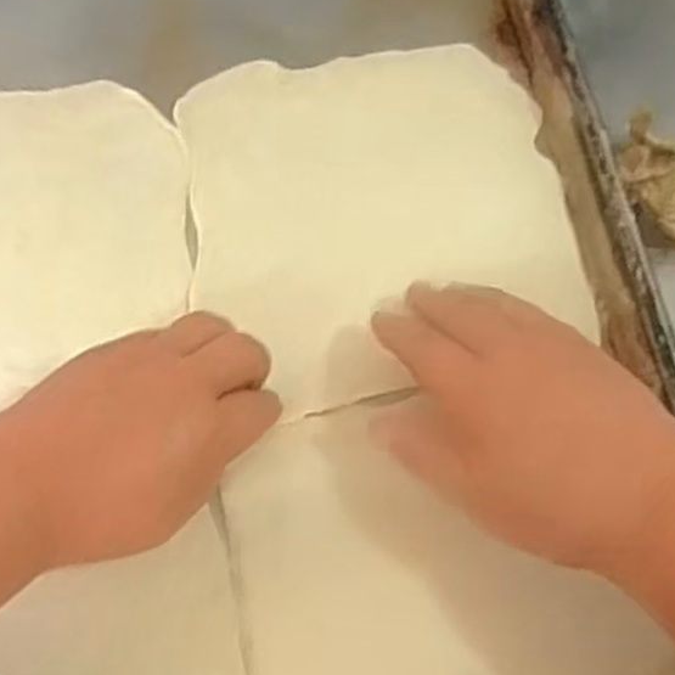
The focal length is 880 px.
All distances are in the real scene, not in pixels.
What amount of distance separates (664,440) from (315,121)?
10.00 inches

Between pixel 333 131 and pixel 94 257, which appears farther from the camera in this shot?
pixel 333 131

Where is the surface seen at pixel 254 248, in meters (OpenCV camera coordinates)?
(-0.043, -0.043, 0.439)

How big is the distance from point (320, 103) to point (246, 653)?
28.4 cm

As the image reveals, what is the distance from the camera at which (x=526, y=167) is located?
47.5 centimetres

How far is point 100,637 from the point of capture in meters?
0.35

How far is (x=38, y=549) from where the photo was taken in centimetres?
28.8

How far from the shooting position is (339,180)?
1.523ft

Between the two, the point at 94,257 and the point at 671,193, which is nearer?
the point at 94,257

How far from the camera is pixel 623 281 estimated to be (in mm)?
434

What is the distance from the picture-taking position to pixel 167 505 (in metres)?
0.32

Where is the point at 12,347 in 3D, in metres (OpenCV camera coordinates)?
(-0.152, 0.005, 0.396)

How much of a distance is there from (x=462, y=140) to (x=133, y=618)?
29.2 centimetres

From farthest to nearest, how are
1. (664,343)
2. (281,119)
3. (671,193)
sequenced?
(671,193) → (281,119) → (664,343)

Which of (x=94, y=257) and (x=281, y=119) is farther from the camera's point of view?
(x=281, y=119)

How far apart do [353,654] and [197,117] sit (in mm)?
278

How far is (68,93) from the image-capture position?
1.528ft

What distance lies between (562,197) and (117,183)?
0.733 ft

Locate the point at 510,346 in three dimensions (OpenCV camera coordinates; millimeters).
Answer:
(65, 5, 357)

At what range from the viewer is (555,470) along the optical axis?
0.32 m

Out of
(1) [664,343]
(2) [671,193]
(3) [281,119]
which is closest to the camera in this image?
(1) [664,343]

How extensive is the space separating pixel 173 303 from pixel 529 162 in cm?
19.8

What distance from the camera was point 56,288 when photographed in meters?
0.41
